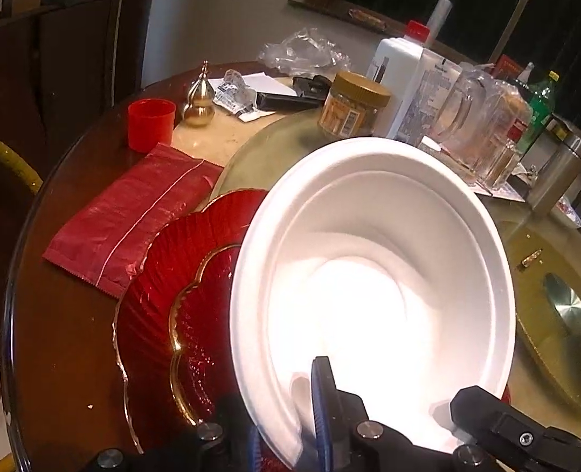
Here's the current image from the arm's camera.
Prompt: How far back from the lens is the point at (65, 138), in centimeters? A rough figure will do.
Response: Approx. 101 centimeters.

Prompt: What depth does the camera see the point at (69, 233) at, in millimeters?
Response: Approx. 209 millimeters.

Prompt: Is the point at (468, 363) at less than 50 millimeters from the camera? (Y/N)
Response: N.

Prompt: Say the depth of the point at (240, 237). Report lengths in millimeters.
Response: Approx. 185 millimeters.

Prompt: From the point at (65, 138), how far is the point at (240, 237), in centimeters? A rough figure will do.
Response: Approx. 122 centimeters.

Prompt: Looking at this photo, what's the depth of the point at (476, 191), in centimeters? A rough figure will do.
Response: Approx. 45 centimeters.

